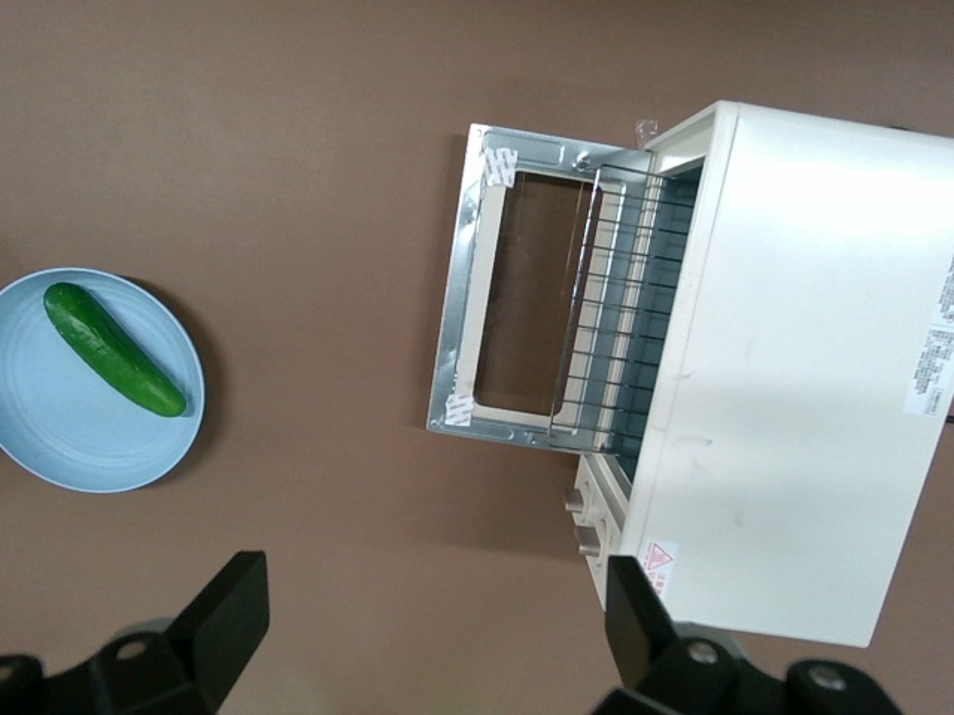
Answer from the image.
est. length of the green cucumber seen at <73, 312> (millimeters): 159
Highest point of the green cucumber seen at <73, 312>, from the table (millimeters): 43
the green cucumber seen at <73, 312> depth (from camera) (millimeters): 525
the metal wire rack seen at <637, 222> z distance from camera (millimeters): 518
